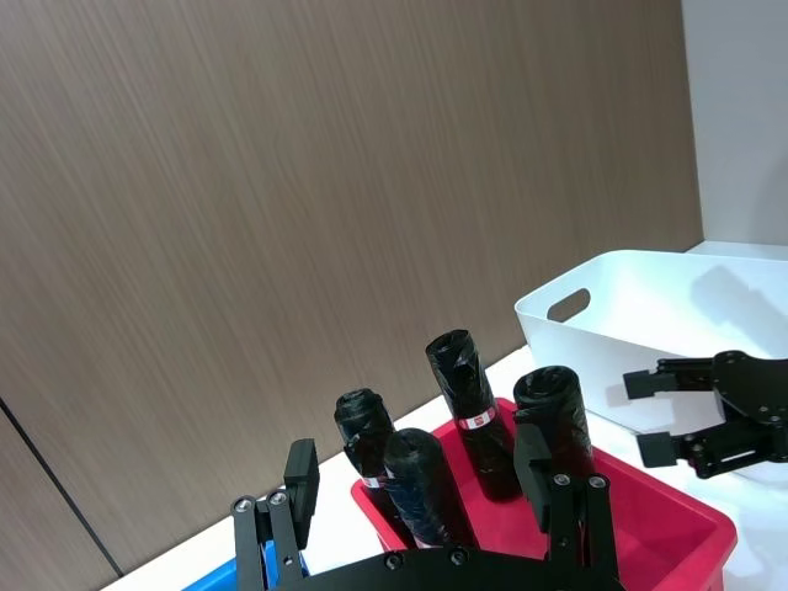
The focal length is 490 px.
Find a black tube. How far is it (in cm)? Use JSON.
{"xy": [452, 356], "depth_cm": 41.0}
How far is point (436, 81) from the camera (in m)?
0.581
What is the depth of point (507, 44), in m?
0.614
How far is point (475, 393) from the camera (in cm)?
41.7
